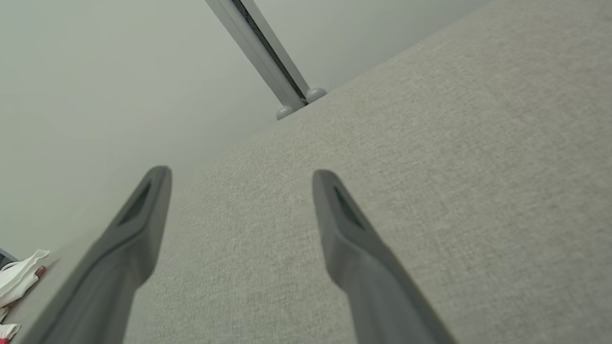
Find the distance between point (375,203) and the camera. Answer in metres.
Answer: Maybe 0.24 m.
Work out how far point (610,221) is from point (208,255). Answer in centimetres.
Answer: Roughly 25 cm in a straight line.
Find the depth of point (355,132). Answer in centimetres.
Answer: It's about 31 cm away.
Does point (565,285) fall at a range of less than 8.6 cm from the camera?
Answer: no
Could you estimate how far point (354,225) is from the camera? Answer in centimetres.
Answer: About 9 cm from the camera.
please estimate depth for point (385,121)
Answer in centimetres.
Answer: 30 cm, roughly.
